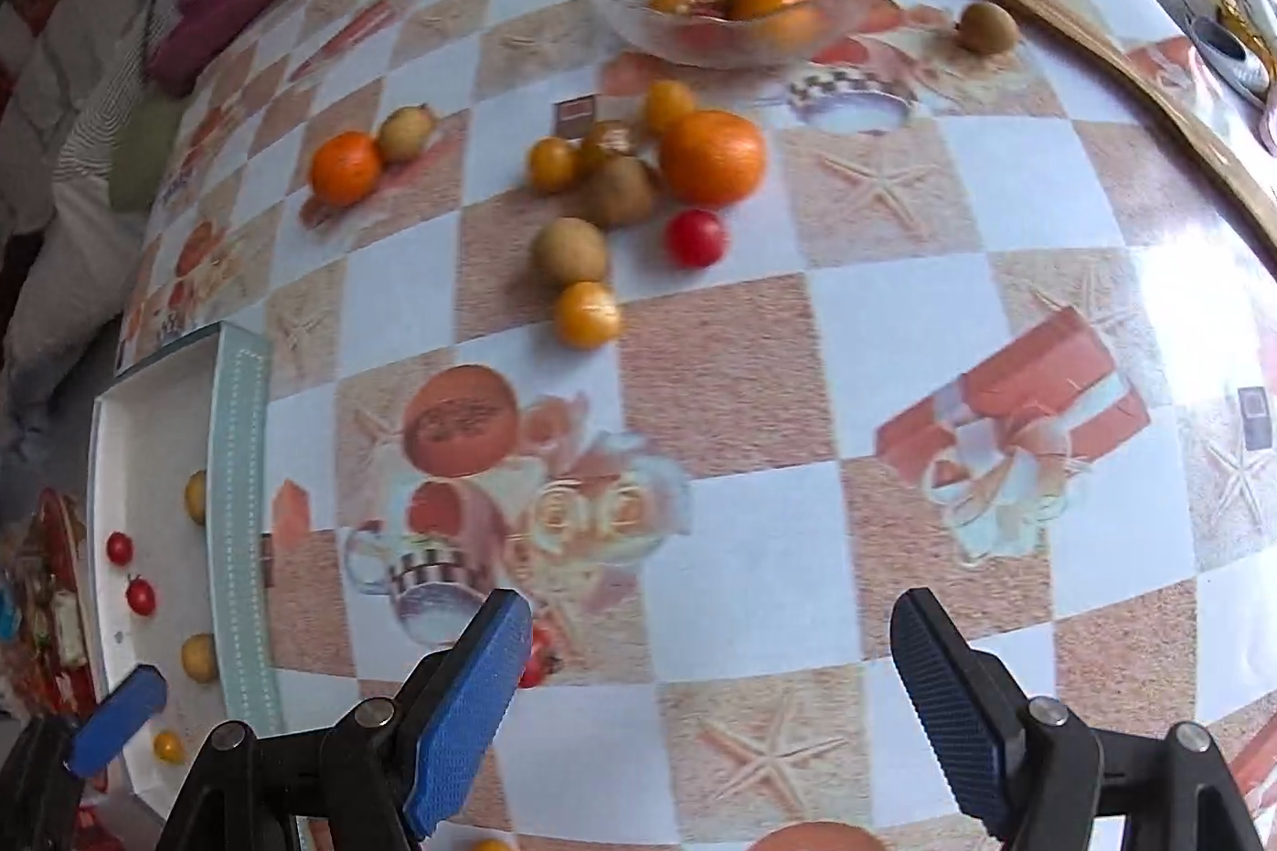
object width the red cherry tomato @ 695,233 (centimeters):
2
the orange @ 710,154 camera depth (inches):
6
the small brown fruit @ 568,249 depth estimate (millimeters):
171
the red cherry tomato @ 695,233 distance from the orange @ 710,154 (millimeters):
27
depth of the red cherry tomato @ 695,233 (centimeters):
17
